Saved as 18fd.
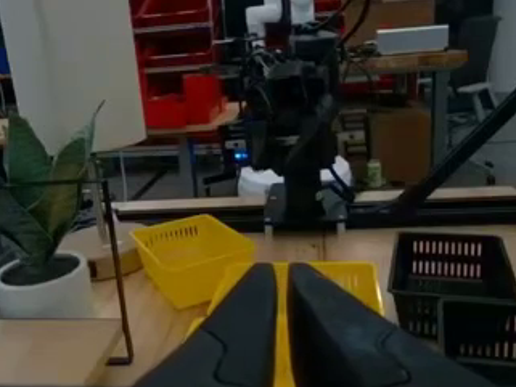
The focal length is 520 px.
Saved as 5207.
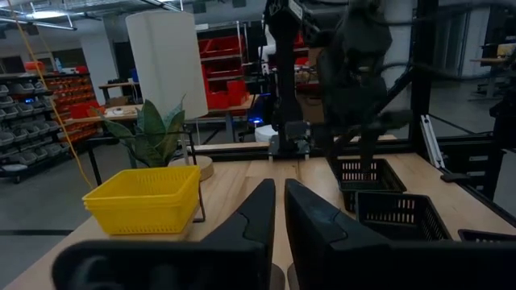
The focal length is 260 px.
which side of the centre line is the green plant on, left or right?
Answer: left
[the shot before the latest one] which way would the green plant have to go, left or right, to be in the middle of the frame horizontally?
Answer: right
